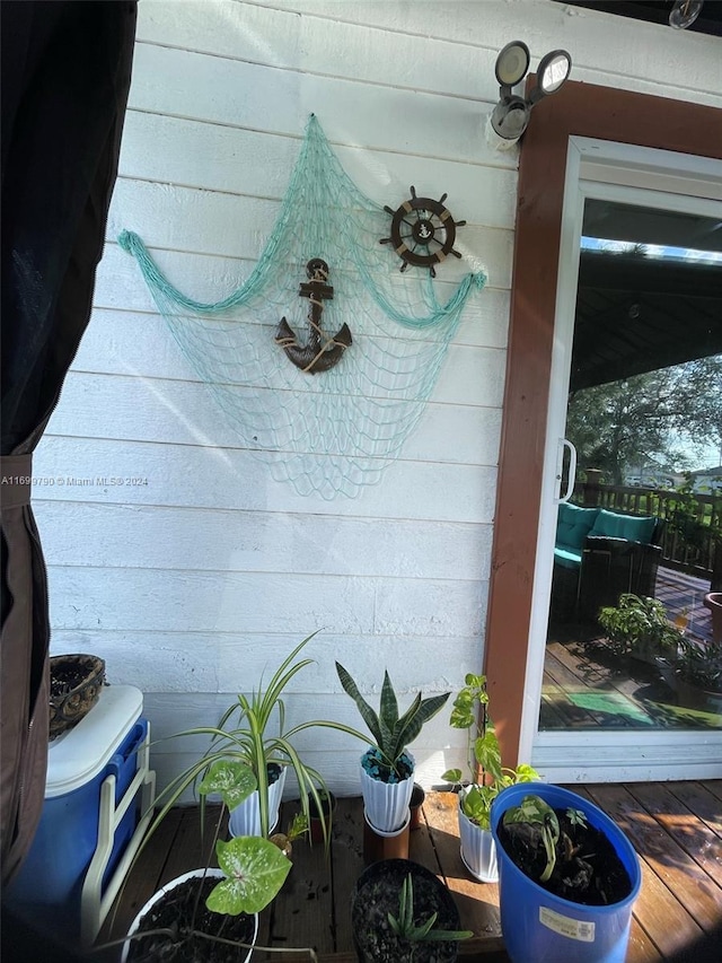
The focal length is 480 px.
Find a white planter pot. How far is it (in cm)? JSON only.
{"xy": [167, 890], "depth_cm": 95.5}
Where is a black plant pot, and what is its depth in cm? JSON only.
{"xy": [386, 901], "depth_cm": 98.0}
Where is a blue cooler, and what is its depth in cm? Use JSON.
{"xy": [89, 819], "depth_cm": 100.5}
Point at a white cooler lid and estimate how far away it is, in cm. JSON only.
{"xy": [91, 740], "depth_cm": 103.6}
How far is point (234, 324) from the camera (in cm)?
126.8
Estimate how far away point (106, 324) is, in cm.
123.6
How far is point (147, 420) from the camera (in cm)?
126.4
